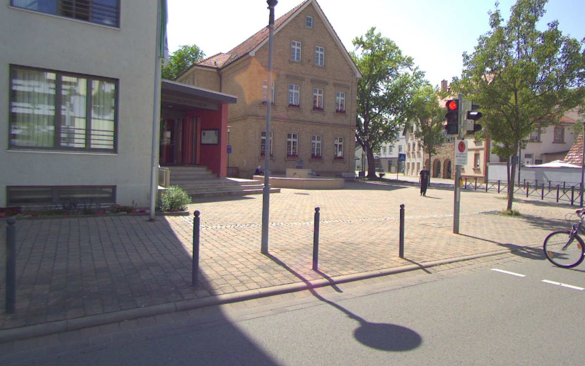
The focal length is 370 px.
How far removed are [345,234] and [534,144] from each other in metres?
45.1

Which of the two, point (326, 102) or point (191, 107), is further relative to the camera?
point (326, 102)

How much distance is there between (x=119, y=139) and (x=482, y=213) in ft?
38.1

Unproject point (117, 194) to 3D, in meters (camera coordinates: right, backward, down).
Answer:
(-4.76, -10.16, 0.31)

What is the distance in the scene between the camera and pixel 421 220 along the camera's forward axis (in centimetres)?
1028

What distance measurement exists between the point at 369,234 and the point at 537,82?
326 inches

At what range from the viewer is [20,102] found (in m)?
9.31

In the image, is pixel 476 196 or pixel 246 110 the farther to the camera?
pixel 246 110

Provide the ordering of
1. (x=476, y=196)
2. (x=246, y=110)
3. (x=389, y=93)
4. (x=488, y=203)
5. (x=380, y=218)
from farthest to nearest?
1. (x=389, y=93)
2. (x=246, y=110)
3. (x=476, y=196)
4. (x=488, y=203)
5. (x=380, y=218)

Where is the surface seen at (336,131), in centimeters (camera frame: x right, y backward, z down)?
(417, -3454, -467)

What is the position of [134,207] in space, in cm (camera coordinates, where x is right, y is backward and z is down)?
(-408, -964, 60)

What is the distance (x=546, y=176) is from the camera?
34299 mm

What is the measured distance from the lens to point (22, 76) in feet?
30.5

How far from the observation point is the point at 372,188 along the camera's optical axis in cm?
2138

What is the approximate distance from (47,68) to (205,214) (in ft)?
17.2

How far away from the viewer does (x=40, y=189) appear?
9730 millimetres

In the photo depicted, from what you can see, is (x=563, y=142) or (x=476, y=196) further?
(x=563, y=142)

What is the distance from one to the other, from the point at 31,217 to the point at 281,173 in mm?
20144

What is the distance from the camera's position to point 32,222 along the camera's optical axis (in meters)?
7.42

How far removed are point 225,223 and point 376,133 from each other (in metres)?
35.0

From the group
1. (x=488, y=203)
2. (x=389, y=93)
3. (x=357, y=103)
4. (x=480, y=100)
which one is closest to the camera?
(x=480, y=100)

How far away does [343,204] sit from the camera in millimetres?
13267

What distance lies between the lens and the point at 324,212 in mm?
10842
